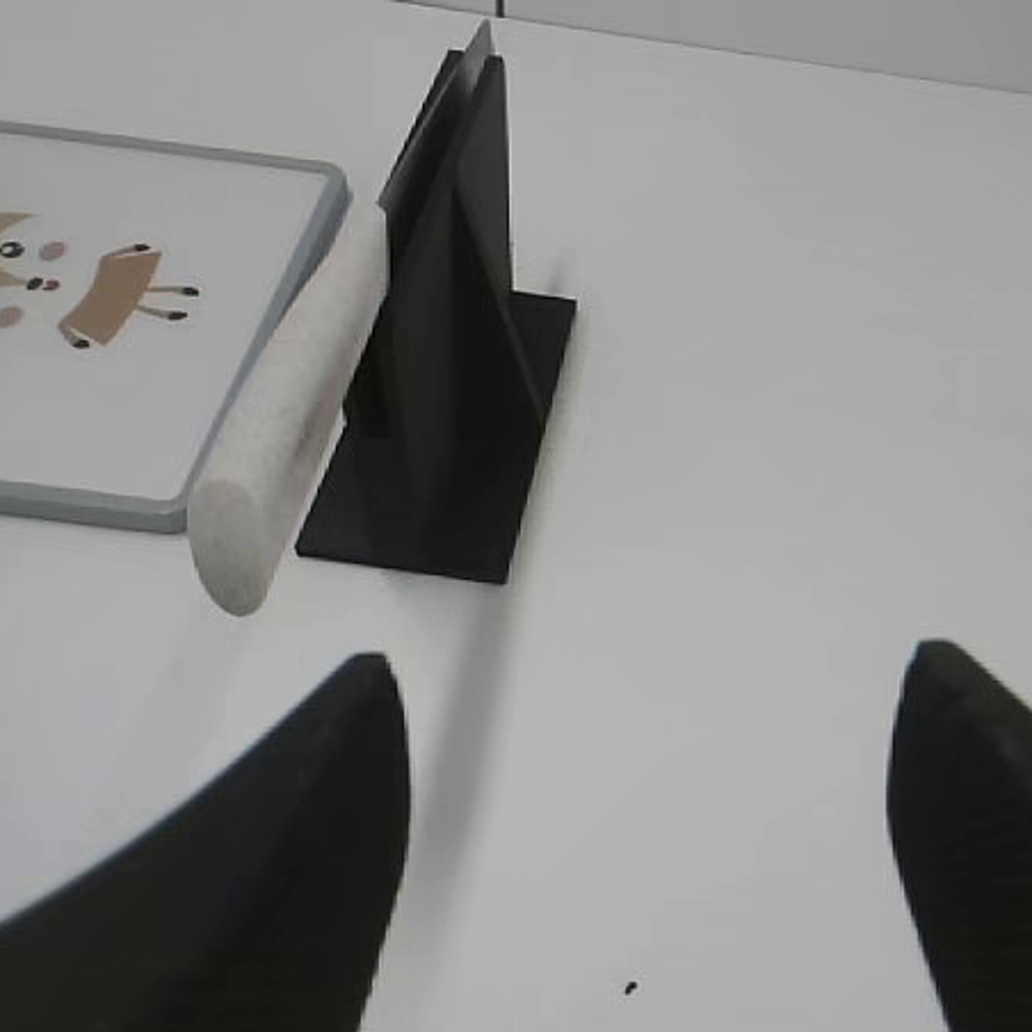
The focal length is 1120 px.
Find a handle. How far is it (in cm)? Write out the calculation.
Location: (270, 444)
Edges: (246, 384), (332, 421)
Size in the image = sqrt((332 - 246)^2 + (421 - 384)^2) = 94 px
Real size: about 2.2 cm
Depth = focal length * real size / size in the image = 1120 * 2.2 / 94 = 26.2 cm
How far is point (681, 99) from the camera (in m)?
0.614
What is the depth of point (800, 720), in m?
0.386
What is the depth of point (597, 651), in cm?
39.6
